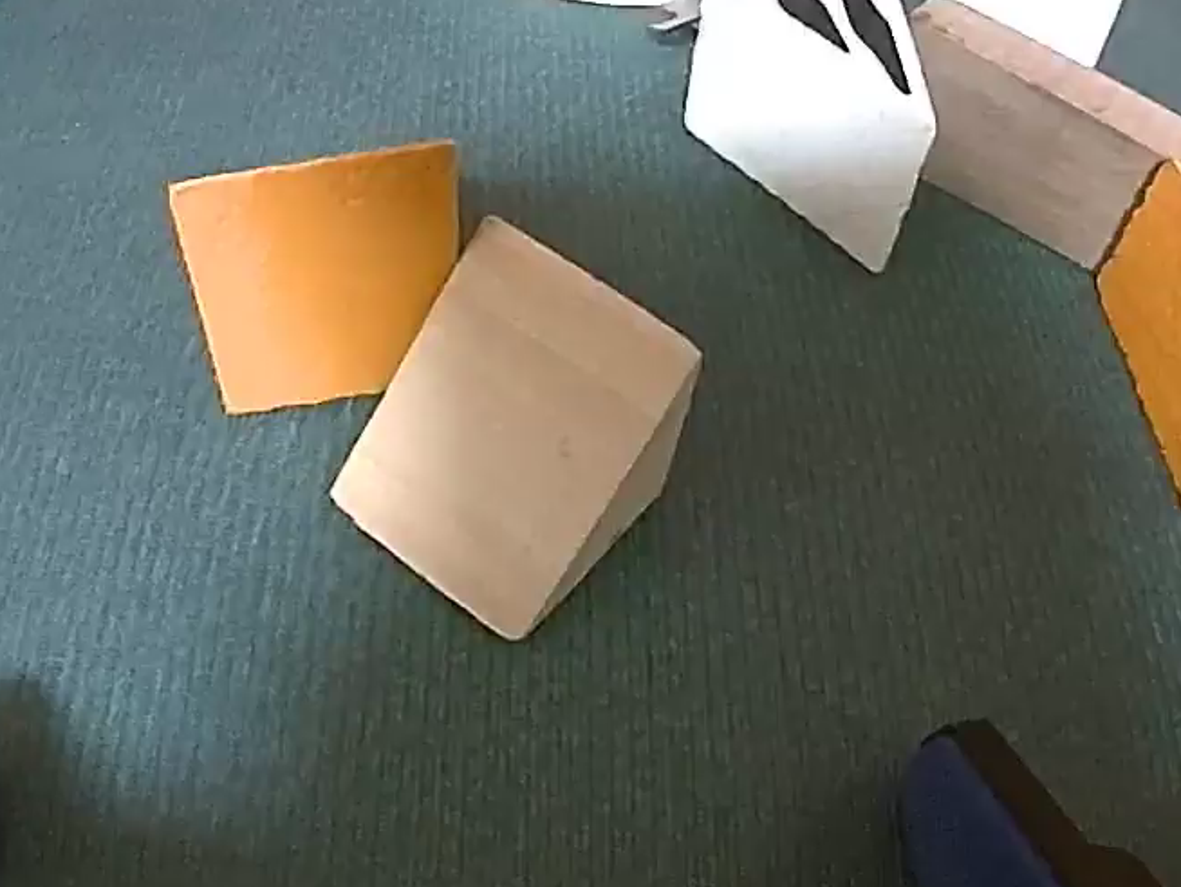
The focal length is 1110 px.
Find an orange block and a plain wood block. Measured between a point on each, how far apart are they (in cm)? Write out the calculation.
Orange block: pixel (318, 270), depth ≈ 12.3 cm
Plain wood block: pixel (530, 423), depth ≈ 11.6 cm
Gap across the image ≈ 2.9 cm
Depth gap = 12.3 - 11.6 = 0.7 cm
Total distance = sqrt(gap across the image^2 + depth gap^2) = sqrt(2.9^2 + 0.7^2) = 3.0 cm
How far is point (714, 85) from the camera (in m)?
0.159
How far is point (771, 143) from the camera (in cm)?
15.5
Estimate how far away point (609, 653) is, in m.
0.120
